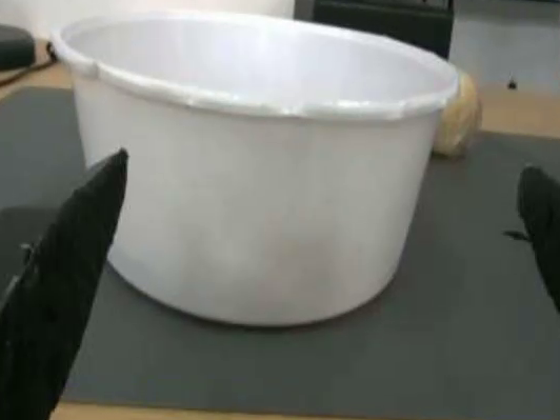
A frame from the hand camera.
Question: The bowl located at (251, 160) vs the point at (506, 219): is the first one farther from the camera?
Options: No | Yes
Answer: No

Question: Okay, the point at (430, 141) versus the point at (511, 53): which one's closer to the camera?
Options: the point at (430, 141) | the point at (511, 53)
Answer: the point at (430, 141)

Question: What is the distance between the bowl located at (251, 160) and the point at (202, 285), measured point to point?
Options: 4.6 inches | 0.5 inches | 2.2 inches | 1.0 inches
Answer: 2.2 inches

Question: Please determine how far apart the point at (430, 141) and the point at (20, 1) are.
Options: 15.4 inches | 29.8 inches | 7.9 inches
Answer: 29.8 inches

Question: Which of these is closer to the viewer: the point at (20, 1) or the point at (202, 285)?
Options: the point at (202, 285) | the point at (20, 1)
Answer: the point at (202, 285)

